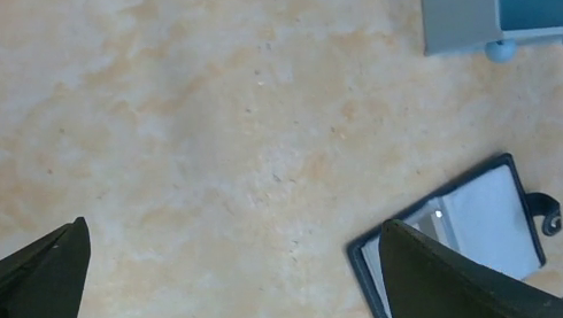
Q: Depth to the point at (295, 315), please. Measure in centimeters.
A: 34.9 centimeters
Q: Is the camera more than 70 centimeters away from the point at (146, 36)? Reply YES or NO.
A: NO
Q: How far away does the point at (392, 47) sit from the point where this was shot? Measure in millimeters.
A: 372 millimeters
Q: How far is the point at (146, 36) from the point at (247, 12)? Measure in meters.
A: 0.069 meters
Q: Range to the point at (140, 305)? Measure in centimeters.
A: 30.5 centimeters
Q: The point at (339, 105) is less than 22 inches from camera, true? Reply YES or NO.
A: YES
